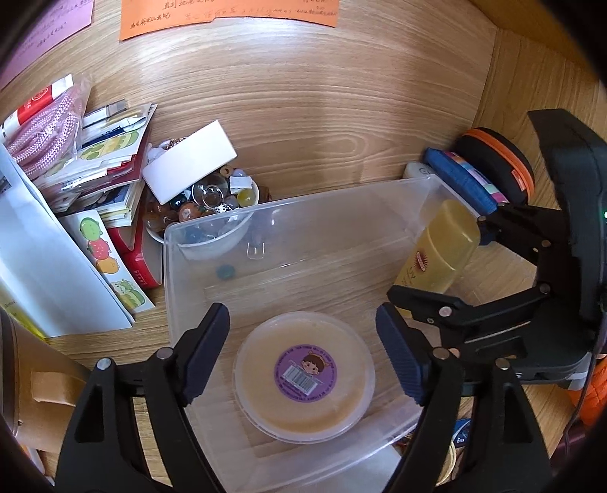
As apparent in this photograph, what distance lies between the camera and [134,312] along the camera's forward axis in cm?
16.1

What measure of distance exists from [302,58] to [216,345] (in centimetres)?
24.7

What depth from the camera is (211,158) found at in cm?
15.2

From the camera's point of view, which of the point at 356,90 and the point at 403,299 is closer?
the point at 403,299

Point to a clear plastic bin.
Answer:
(213, 273)

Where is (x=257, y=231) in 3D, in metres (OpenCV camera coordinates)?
(-0.036, -0.010, 0.176)

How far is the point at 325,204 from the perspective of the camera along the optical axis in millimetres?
177

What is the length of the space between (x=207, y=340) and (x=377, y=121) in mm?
300

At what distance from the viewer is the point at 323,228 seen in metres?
0.197

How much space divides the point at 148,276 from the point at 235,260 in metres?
0.077

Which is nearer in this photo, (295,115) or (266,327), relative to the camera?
(266,327)

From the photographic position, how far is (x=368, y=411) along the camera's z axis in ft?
0.434

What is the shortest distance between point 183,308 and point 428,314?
5.49 inches

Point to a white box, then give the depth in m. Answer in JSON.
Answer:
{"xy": [190, 167], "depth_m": 0.149}

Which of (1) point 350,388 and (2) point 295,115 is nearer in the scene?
(1) point 350,388

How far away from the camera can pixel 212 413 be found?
122mm

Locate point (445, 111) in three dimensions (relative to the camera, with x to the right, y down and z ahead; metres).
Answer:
(0.229, -0.216, 0.279)

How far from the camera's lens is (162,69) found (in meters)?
0.132

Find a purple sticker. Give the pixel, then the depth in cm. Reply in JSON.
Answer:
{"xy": [304, 374], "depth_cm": 9.5}

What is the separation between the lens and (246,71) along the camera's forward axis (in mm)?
168
